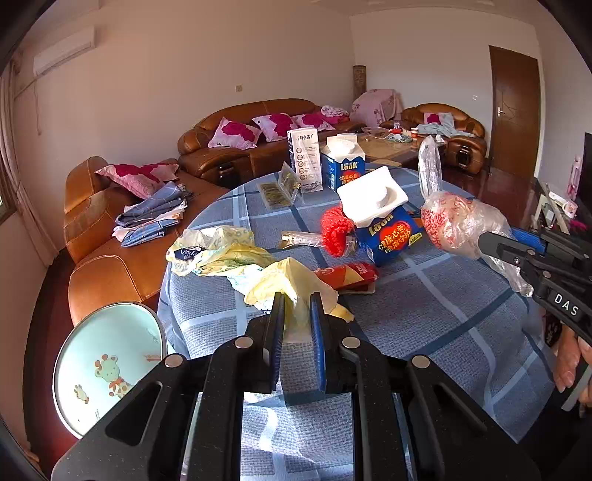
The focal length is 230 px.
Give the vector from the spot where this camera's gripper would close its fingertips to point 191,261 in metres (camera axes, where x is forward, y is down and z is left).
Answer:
(0.015, -0.022, 0.072)

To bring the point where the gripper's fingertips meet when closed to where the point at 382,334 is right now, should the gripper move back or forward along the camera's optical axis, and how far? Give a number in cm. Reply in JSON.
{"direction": "forward", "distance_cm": 5.0}

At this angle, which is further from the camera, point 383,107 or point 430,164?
point 383,107

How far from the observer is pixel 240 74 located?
2.27 metres

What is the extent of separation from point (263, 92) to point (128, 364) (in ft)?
10.54

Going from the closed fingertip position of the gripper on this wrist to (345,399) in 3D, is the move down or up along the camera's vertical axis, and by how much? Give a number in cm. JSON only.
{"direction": "down", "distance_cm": 7.8}

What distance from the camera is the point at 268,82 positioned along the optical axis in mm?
2553

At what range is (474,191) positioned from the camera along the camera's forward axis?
6.730 feet

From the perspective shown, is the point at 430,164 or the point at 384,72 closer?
the point at 430,164

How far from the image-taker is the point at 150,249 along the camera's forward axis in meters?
0.77

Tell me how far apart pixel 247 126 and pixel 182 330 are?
2367 millimetres

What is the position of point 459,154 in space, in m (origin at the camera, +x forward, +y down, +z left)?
(2.095, -1.069, -1.979)

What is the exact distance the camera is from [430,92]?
8.542ft

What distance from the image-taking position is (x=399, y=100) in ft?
10.29

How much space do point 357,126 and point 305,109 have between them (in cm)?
73.3

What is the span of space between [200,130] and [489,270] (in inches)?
101.00

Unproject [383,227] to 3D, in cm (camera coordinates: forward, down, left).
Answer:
(25.1, -1.8, -10.1)

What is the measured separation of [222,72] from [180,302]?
296.7cm

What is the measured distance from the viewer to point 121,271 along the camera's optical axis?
69.1 centimetres

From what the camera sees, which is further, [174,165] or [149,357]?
[174,165]

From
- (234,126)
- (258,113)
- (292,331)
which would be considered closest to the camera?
(292,331)

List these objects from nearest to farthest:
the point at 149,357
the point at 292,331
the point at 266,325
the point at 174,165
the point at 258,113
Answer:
1. the point at 266,325
2. the point at 292,331
3. the point at 149,357
4. the point at 174,165
5. the point at 258,113

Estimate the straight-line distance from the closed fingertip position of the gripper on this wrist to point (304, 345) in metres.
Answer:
0.07

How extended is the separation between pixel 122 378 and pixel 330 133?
8.851ft

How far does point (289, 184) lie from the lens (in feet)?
1.43

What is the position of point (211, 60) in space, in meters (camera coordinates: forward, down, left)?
(1.948, -2.190, 1.021)

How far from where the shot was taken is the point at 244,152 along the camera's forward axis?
1.84 metres
